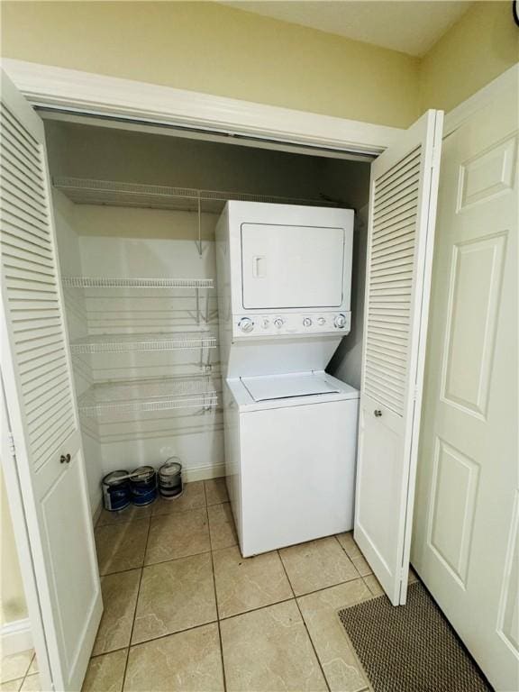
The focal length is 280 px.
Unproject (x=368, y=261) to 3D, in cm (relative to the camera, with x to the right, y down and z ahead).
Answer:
(60, -46, 156)

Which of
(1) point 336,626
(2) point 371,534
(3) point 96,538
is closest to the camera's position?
(1) point 336,626

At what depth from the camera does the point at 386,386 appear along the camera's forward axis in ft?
4.72

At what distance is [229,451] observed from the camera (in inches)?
82.9

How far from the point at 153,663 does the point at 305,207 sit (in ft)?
7.70

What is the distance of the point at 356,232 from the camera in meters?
1.95

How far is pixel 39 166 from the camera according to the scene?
1.08 metres

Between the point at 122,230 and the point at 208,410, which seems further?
the point at 208,410

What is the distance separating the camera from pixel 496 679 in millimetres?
1126

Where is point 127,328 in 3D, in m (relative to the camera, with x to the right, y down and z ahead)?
(-1.04, -0.14, 2.23)

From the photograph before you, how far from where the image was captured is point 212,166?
87.2 inches

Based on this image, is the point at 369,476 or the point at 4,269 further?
the point at 369,476

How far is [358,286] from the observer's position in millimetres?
1964

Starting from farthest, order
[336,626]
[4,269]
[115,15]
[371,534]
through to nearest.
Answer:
[371,534] > [336,626] > [115,15] > [4,269]

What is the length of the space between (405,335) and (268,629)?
157 centimetres

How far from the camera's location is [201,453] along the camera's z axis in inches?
101

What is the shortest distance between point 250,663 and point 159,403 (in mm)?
1527

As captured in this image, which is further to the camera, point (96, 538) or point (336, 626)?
point (96, 538)

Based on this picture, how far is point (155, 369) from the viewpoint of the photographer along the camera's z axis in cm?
234

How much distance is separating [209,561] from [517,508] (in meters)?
1.65

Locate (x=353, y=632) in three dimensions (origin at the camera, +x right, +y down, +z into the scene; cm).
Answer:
(45, 138, 137)

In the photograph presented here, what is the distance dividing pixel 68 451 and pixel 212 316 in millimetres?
1433

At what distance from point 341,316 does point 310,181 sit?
4.55 ft
